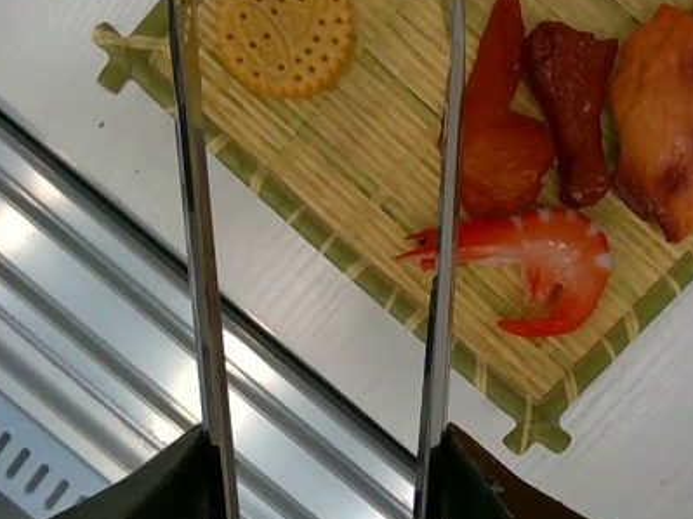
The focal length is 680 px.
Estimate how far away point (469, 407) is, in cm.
27.3
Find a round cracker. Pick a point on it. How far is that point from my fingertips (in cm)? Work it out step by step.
Where the fingertips would meet: pixel (323, 435), depth: about 14.9 cm
Round cracker: pixel (283, 19), depth: about 23.7 cm
Forward = object depth - fingertip depth = 23.7 - 14.9 = 8.8 cm
Right of the fingertips: about -1.6 cm
Down from the fingertips: about -13.3 cm
Total distance = sqrt(forward^2 + right^2 + down^2) = sqrt(8.8^2 + (-1.6)^2 + (-13.3)^2) = 16.0 cm
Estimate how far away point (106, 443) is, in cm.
29.5
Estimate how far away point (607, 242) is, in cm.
24.2
